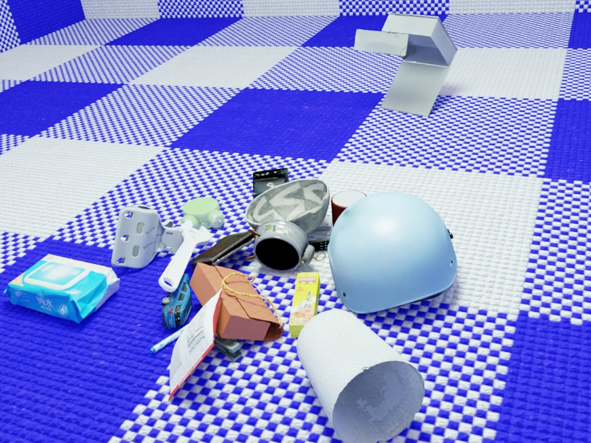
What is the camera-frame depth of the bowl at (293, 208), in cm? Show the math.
Edges: (246, 208), (328, 208)
Physical size across the line of sight ≈ 16.4 cm
Size in pixels = 328 - 246 = 82 px
Focal length ≈ 620 px
Depth = focal length × physical size / size in pixels = 620 × 16.4 / 82 = 124.0 cm
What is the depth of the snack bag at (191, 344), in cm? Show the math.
Edges: (220, 289), (169, 398)
Physical size across the line of sight ≈ 18.6 cm
Size in pixels = √((220 - 169)² + (398 - 289)²) = 120 px
Depth = focal length × physical size / size in pixels = 620 × 18.6 / 120 = 96.1 cm
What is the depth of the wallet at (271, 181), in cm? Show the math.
Edges: (252, 184), (288, 179)
Physical size across the line of sight ≈ 8.7 cm
Size in pixels = √((288 - 252)² + (184 - 179)²) = 36 px
Depth = focal length × physical size / size in pixels = 620 × 8.7 / 36 = 149.8 cm
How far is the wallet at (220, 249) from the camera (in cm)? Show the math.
Edges: (191, 263), (258, 235)
Physical size across the line of sight ≈ 14.0 cm
Size in pixels = √((258 - 191)² + (263 - 235)²) = 73 px
Depth = focal length × physical size / size in pixels = 620 × 14.0 / 73 = 118.9 cm
